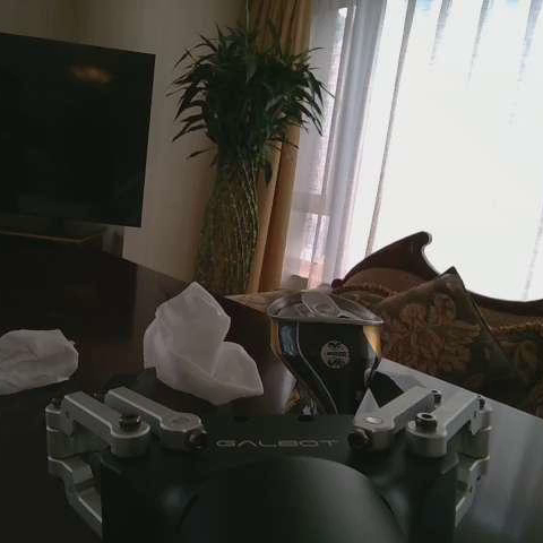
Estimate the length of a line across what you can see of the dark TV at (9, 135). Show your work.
Actual size ≈ 90.5 cm
Edge pixels: (0, 212), (22, 36)
Apparent size = √((22 − 0)² + (212 − 36)²) = 177 px
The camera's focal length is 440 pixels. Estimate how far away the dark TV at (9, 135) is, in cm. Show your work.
Distance = focal length × actual size ÷ apparent size = 440 × 90.5 ÷ 177 = 225.0 cm
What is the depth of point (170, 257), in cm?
298.5
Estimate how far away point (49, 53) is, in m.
2.244
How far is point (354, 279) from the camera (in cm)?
178.7
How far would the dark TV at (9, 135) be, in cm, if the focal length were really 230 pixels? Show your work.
Distance = focal length × actual size ÷ apparent size = 230 × 90.5 ÷ 177 = 117.6 cm
